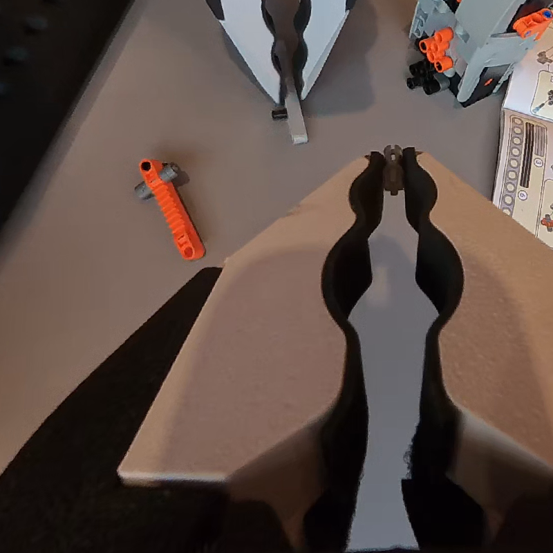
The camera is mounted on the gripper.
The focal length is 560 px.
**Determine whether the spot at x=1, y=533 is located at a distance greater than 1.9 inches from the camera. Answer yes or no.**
Yes

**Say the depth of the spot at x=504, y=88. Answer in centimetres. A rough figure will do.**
33

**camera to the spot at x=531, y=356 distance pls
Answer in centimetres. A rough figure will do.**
7

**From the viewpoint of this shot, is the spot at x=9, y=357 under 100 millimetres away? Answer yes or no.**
No

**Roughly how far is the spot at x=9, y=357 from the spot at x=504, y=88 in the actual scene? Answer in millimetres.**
308

